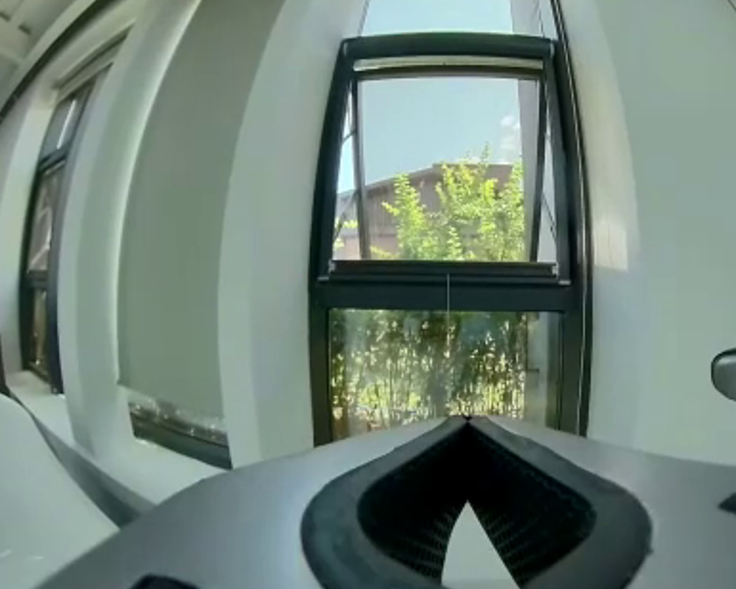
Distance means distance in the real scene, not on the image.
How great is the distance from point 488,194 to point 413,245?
296 millimetres

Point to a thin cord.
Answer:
[448,289]

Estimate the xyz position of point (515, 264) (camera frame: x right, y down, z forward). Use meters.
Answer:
(0.390, -0.079, 0.704)

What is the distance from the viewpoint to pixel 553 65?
63.7 cm

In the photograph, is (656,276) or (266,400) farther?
(266,400)

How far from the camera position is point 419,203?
904 millimetres

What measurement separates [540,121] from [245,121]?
2.911 ft

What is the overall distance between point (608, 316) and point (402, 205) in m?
0.695

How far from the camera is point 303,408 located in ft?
2.588

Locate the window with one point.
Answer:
(446, 245)

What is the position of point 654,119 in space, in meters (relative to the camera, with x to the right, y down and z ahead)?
(0.571, -0.379, 0.345)

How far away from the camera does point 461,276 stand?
746 millimetres

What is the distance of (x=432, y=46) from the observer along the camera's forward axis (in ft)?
2.449

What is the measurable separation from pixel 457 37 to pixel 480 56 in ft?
0.332

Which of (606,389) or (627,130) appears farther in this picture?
(606,389)

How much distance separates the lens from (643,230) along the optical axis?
372 mm

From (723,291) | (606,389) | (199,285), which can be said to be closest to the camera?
(723,291)

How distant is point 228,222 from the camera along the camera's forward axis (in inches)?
24.58

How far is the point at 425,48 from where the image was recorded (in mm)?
756
